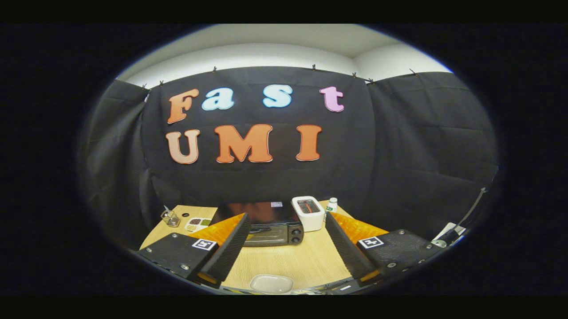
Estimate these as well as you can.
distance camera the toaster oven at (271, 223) 0.440 meters
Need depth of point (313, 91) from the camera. 0.752 meters
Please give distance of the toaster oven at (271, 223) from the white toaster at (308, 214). 0.176 meters
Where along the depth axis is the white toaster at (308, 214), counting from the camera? 0.507 meters
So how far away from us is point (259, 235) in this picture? 0.468 meters
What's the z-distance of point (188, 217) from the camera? 0.664 meters
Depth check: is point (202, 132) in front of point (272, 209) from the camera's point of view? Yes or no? no
